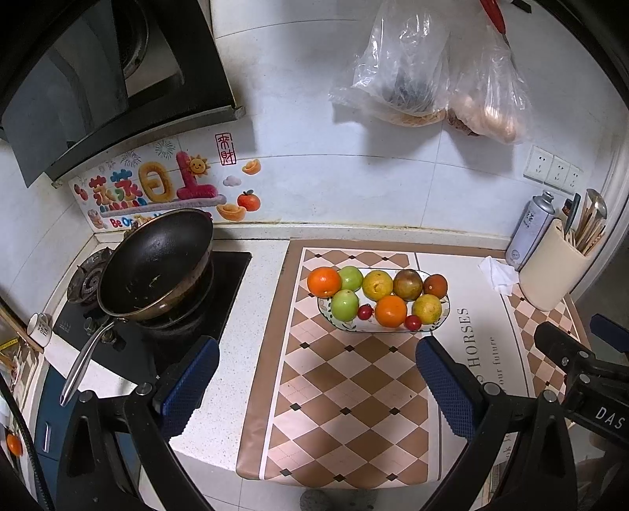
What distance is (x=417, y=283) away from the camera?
440 mm

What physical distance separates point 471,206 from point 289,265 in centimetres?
48.8

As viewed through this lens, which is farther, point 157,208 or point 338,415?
point 157,208

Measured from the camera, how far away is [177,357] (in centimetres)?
40.4

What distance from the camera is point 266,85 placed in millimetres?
361

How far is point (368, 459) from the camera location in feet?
0.91

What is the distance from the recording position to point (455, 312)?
45.2 cm

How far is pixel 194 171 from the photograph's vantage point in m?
0.51

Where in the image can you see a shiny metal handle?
[84, 359]

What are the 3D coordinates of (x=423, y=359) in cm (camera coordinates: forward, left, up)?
(10.0, -5.1, -4.4)

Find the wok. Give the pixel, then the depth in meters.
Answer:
(157,260), 0.508 meters

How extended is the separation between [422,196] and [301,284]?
350mm

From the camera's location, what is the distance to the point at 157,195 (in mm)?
569

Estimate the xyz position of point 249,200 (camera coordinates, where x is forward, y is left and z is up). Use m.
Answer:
(0.575, 0.169, 0.166)

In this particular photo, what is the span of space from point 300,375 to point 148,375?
320 millimetres

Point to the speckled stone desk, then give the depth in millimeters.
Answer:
(252, 298), 509 millimeters

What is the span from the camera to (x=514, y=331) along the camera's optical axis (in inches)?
15.66

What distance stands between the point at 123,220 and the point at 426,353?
943mm

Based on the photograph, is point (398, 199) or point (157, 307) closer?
point (157, 307)

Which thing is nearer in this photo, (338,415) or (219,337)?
(338,415)
